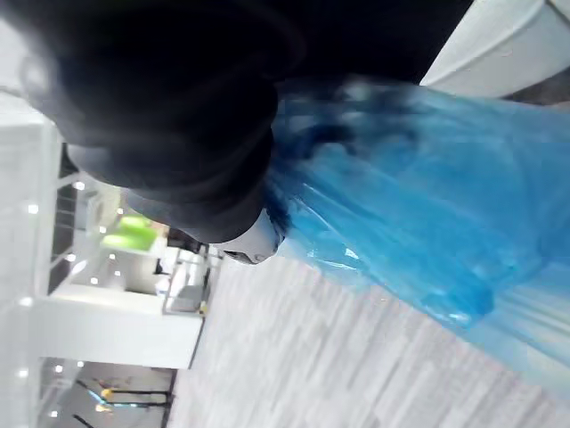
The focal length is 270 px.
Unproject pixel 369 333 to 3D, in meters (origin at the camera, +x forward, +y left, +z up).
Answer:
(0.943, -0.322, -0.385)

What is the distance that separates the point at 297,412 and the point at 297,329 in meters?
0.356

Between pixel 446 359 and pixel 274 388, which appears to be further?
pixel 274 388

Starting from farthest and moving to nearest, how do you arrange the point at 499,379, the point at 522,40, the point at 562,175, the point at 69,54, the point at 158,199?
the point at 499,379, the point at 522,40, the point at 562,175, the point at 158,199, the point at 69,54

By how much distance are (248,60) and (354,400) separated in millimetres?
1116

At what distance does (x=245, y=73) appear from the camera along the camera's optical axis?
7.5 cm

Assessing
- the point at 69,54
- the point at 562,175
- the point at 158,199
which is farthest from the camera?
the point at 562,175

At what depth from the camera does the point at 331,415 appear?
100.4 centimetres

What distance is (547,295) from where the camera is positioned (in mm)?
142

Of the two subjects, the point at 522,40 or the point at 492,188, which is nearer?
the point at 492,188

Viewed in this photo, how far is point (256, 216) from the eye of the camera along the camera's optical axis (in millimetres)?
110

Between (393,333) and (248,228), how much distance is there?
0.911 meters

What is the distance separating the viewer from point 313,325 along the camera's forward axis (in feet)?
4.133

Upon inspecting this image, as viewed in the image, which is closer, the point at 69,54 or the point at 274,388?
the point at 69,54

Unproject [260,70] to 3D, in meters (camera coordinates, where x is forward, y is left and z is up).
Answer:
(0.081, 0.005, 0.046)

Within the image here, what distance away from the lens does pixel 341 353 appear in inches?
40.85

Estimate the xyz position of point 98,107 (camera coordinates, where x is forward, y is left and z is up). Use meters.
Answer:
(0.062, 0.042, 0.027)

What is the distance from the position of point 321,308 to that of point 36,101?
1285mm

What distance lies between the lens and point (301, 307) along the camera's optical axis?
4.672 ft

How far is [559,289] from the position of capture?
0.454ft

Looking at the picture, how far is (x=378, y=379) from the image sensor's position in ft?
2.854

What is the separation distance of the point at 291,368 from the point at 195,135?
148.6cm
